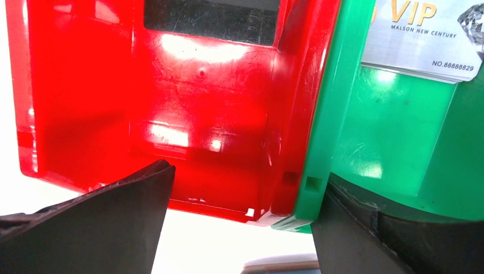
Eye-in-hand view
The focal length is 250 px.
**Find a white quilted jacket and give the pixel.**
no white quilted jacket visible

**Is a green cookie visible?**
no

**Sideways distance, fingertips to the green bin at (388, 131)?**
4.2 in right

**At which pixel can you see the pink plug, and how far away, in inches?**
not in the image

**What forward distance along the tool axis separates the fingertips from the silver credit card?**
2.5 in

